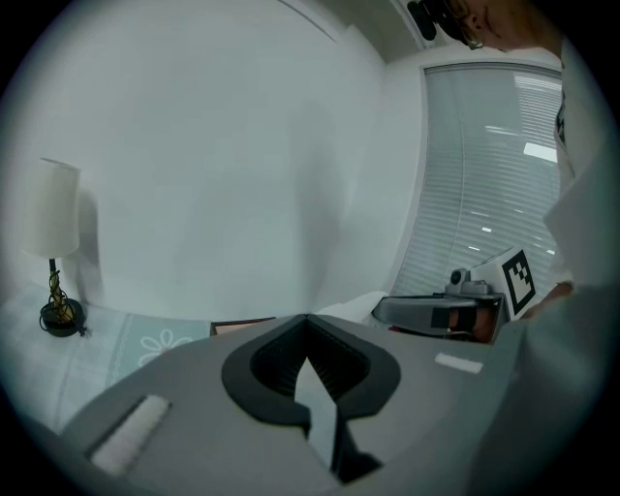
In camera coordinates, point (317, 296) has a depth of 73.2 cm.
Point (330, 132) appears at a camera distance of 51.6 cm.
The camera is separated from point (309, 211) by 56.7 cm.
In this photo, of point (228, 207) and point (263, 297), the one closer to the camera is point (228, 207).
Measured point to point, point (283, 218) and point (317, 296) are 44.5 cm apart.
